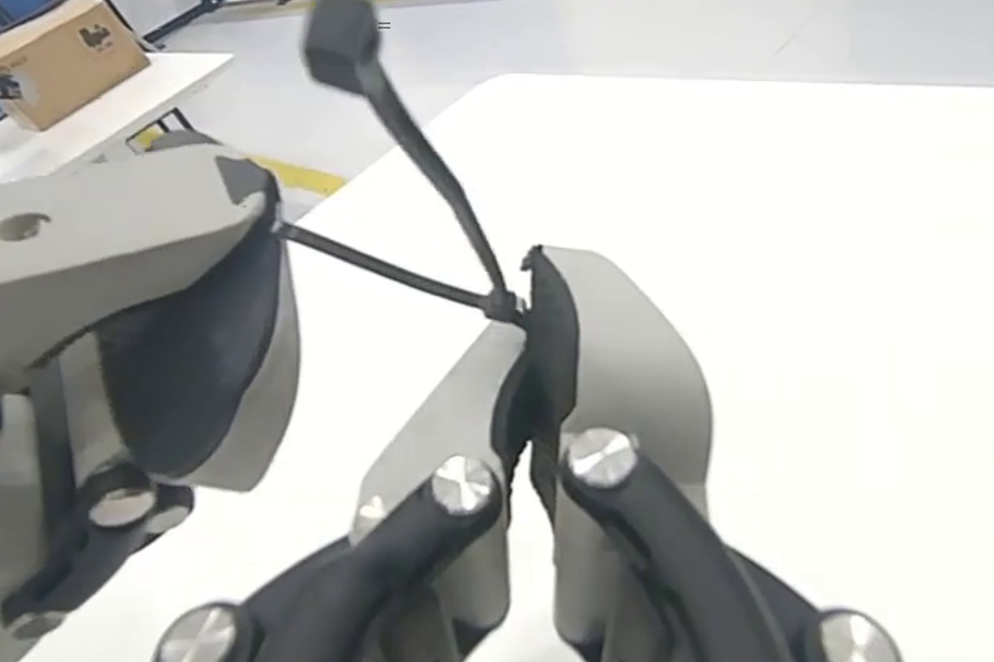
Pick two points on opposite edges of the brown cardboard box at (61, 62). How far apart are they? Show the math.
Physical size ≈ 20.5 cm
Opposite edges: (33, 18), (86, 102)
Apparent size = sqrt((86 - 33)^2 + (102 - 18)^2) = 99 px
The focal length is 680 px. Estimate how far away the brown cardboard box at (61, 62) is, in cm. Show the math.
Distance from the camera = focal length * physical size / apparent size = 680 * 20.5 / 99 = 140.8 cm
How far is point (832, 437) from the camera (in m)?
0.283
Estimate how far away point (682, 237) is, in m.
0.411
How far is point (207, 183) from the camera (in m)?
0.094
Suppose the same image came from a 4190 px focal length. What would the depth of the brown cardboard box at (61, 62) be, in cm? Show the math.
Distance from the camera = focal length * physical size / apparent size = 4190 * 20.5 / 99 = 867.6 cm
